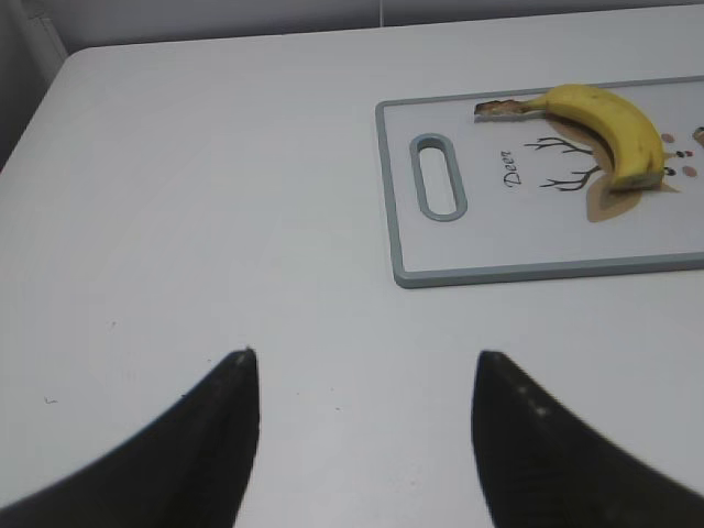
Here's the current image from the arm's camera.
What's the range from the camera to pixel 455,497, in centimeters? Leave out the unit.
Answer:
31.5
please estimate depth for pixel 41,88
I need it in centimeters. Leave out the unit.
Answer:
68.8
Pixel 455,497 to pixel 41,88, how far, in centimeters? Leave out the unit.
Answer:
68.2
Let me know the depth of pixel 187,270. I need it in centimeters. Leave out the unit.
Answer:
43.7
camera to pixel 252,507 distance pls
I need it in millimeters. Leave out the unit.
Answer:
319
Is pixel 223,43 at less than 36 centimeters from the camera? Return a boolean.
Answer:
False
